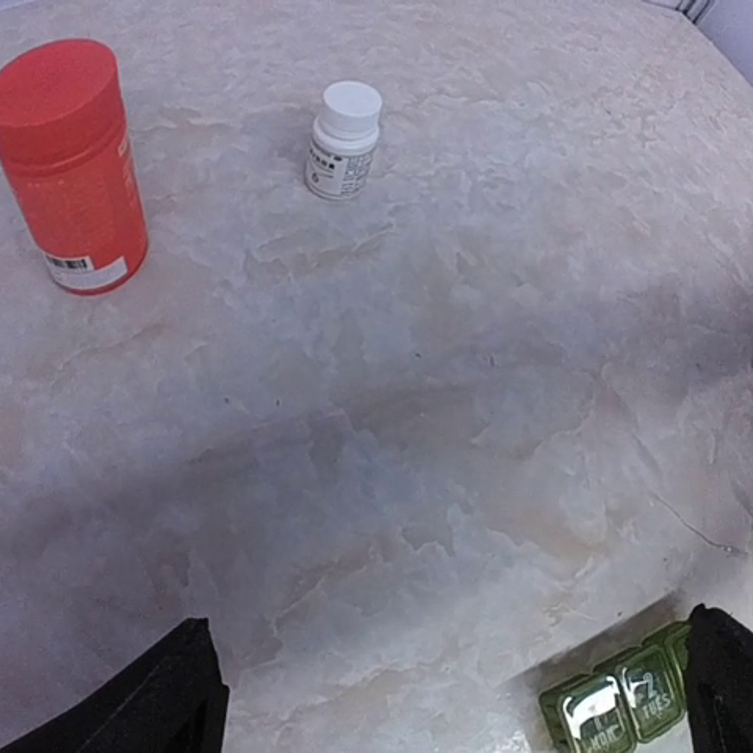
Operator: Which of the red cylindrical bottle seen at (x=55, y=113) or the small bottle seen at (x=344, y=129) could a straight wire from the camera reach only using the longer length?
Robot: the small bottle
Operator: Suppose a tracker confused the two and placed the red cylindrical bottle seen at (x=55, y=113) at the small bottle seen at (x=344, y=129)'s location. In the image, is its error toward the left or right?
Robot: right
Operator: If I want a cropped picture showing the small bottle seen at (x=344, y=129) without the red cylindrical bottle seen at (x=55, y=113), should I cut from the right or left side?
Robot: left
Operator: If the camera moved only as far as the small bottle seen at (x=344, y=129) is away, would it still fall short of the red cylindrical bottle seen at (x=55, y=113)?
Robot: no
